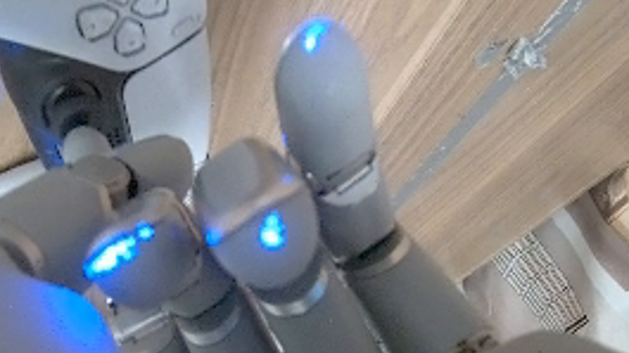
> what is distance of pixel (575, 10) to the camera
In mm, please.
333 millimetres
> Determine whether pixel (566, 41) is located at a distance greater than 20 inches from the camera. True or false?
false
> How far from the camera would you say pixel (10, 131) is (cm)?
22.0 centimetres
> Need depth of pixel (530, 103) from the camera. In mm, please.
399 millimetres
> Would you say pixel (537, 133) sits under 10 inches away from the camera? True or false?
false
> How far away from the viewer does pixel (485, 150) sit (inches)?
17.0 inches
